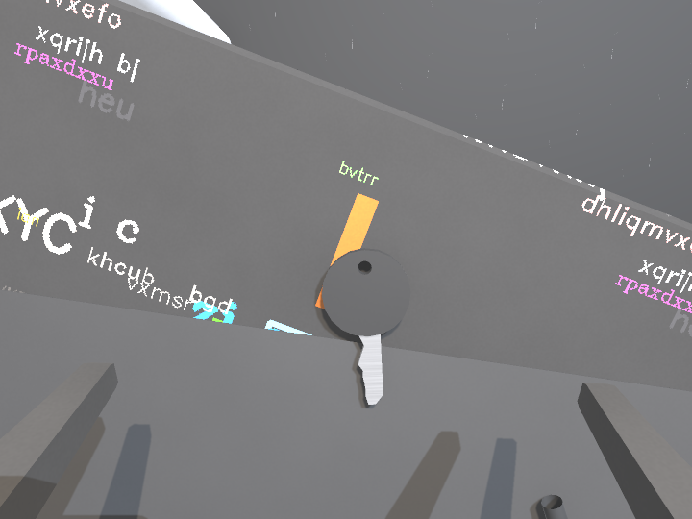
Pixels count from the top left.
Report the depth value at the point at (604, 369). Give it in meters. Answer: 0.148 meters
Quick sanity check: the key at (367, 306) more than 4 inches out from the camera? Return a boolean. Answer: True
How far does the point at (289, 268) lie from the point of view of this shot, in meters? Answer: 0.146 meters
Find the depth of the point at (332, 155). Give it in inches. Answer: 5.5 inches
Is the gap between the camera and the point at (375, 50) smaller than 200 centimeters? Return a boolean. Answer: True
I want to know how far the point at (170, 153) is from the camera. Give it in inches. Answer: 5.6 inches
